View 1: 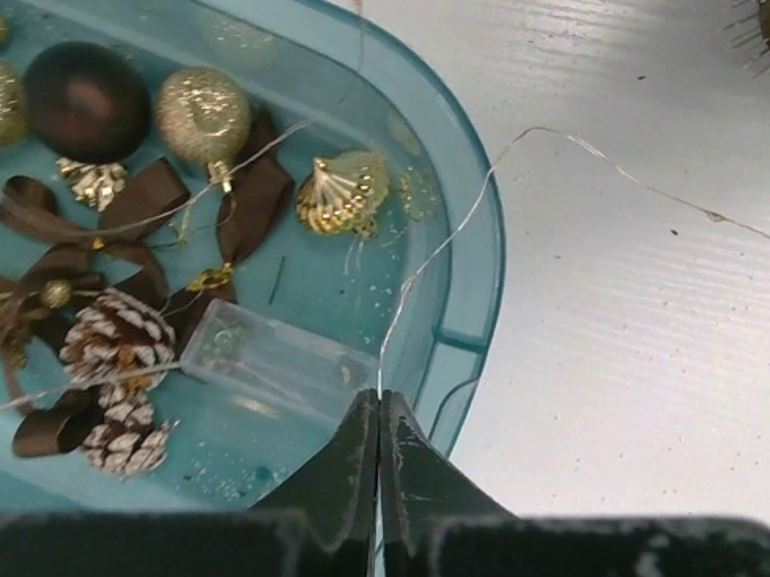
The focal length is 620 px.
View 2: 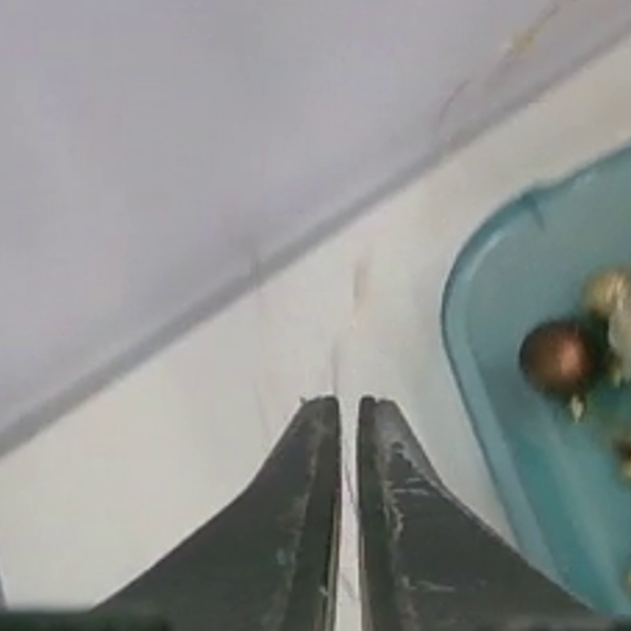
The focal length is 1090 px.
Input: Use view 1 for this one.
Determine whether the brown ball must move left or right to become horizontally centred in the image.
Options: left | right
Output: right
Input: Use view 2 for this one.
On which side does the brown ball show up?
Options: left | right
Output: right
